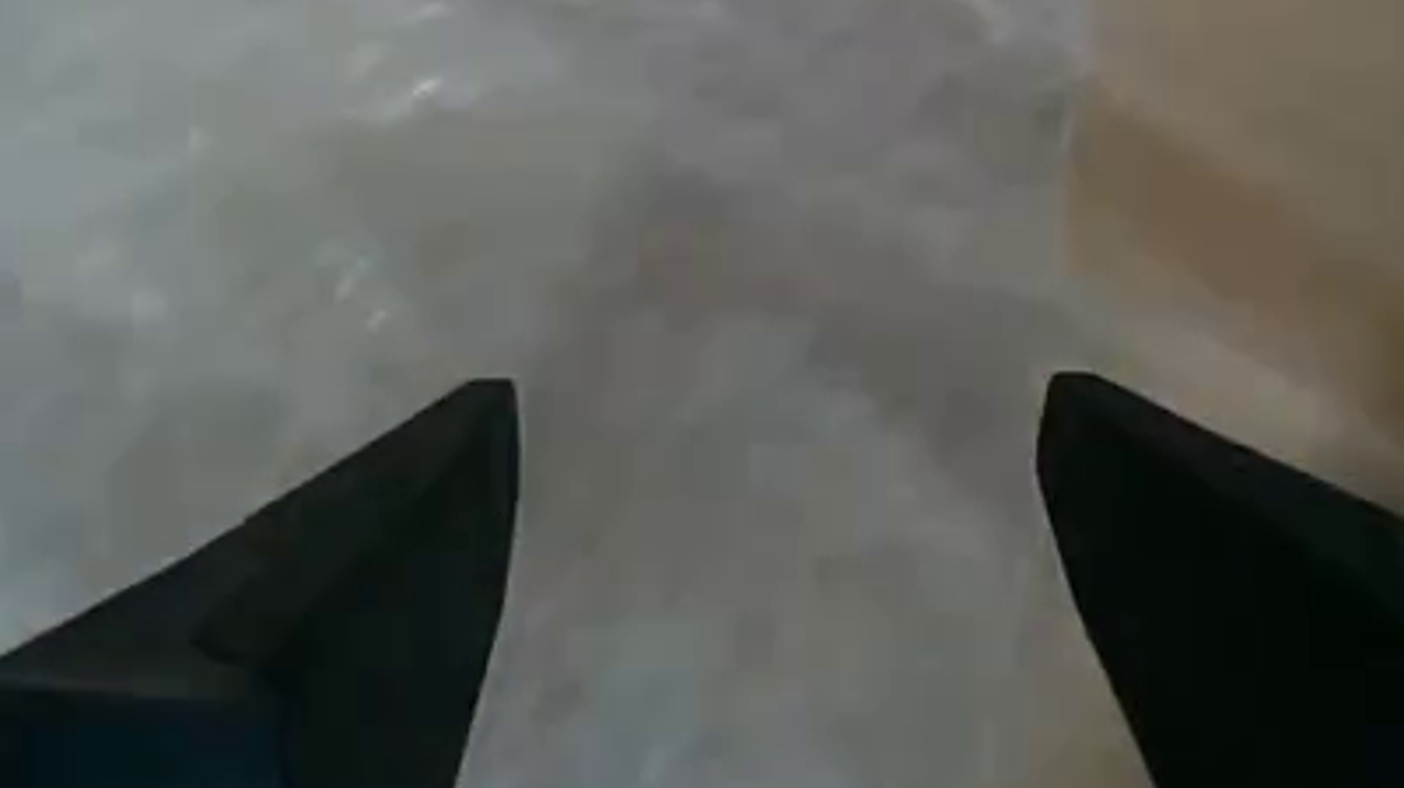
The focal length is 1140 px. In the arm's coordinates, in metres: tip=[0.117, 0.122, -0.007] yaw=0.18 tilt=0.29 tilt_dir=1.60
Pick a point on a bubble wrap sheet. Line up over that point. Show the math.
Bubble wrap sheet: at (299, 8)
Where the gripper would land: (801, 420)
Gap right in the picture ≈ -0.049 m
Gap up in the picture ≈ 0.040 m
Picture right, in the arm's axes = (cos(yaw), sin(yaw)) = (cos(0.18), sin(0.18)) = (0.984, 0.179)
Picture up, in the arm's axes = (-sin(yaw), cos(yaw)) = (-0.179, 0.984)
Move = gap right × picture right + gap up × picture up = -0.049 × (0.984, 0.179) + 0.040 × (-0.179, 0.984) = (-0.055, 0.031) m
New position = tip + move = (0.117, 0.122) + (-0.055, 0.031) = (0.062, 0.153) m
Distance to move = √((-0.055)² + 0.031²) = 0.063 m
Lined up to begin with (within 0.02 m)? 0.063 ≥ 0.02, so no
